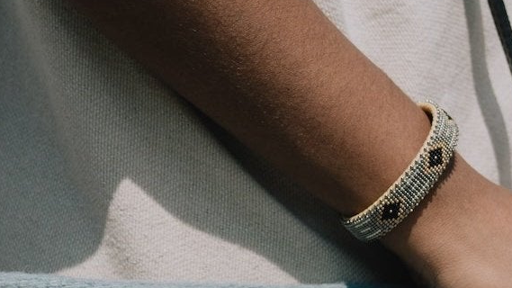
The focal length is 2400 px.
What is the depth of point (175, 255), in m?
1.010
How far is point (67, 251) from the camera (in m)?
1.018
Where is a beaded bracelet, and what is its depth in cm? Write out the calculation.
Pixel: (409, 179)
Opposite edges: (363, 238), (455, 122)
Size in pixels = √((455 - 363)² + (238 - 122)²) = 148 px
True size ≈ 6.2 cm
Depth = focal length × true size / size in pixels = 2400 × 6.2 / 148 = 100.5 cm
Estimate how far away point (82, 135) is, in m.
1.009
